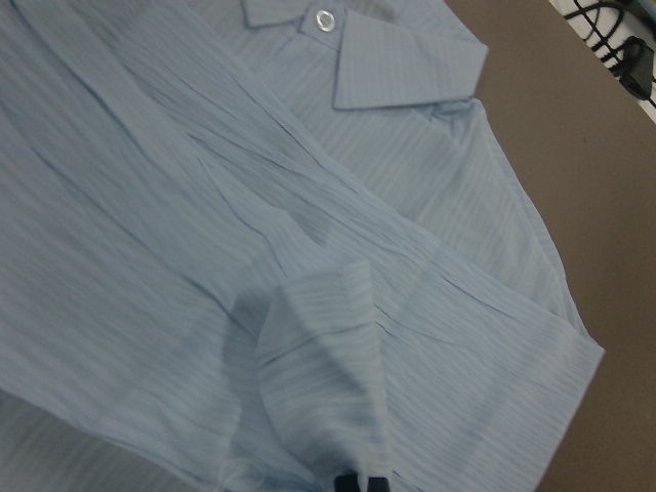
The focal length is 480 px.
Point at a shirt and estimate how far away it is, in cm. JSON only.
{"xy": [190, 241], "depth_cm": 23.1}
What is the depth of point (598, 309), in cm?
36.1
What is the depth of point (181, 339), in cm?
22.2
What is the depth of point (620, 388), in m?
0.362
